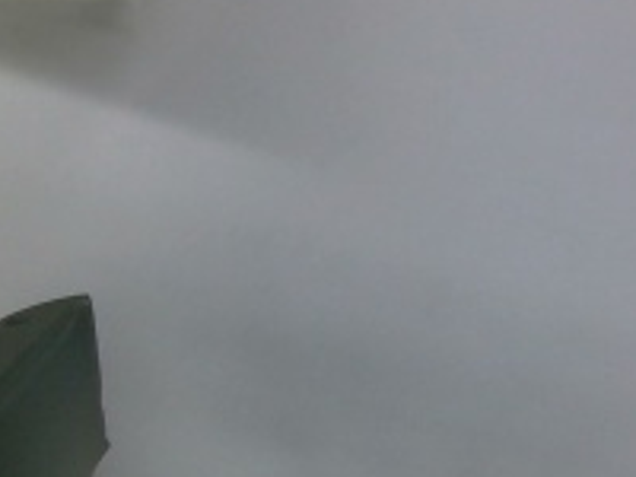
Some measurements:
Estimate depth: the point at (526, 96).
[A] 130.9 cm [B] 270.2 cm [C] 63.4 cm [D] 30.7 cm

[D]

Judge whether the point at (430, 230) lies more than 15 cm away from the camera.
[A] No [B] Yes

[B]

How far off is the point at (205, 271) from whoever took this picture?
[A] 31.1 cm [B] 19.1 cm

[A]

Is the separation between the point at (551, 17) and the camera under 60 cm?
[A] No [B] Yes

[B]

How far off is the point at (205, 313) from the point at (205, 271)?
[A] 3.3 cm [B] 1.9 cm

[B]

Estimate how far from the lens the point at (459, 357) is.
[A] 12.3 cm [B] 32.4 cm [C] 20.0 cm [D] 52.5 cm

[B]

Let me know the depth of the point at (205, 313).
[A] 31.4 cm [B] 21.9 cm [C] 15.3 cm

[A]

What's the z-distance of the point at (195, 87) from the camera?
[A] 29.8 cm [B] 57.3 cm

[A]

